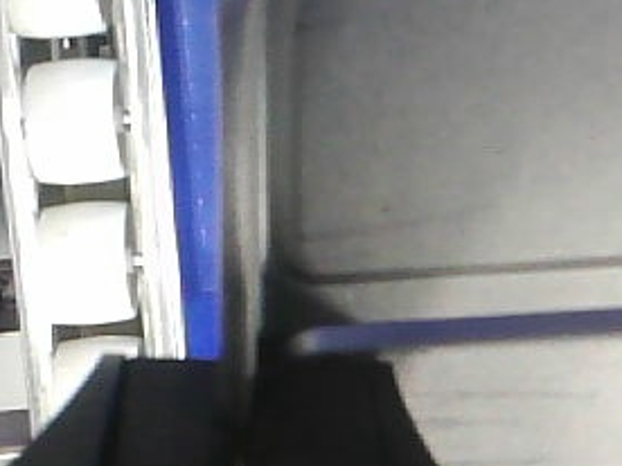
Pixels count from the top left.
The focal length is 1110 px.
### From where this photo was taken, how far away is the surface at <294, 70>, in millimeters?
It's 111 mm away.

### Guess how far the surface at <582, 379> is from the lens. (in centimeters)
The depth is 13.1 cm.

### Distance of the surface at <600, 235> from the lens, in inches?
It's about 4.9 in away.

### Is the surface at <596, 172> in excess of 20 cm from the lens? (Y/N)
N.

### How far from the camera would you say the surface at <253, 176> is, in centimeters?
It's 11.2 cm away.

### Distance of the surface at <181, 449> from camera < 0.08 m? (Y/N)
N.

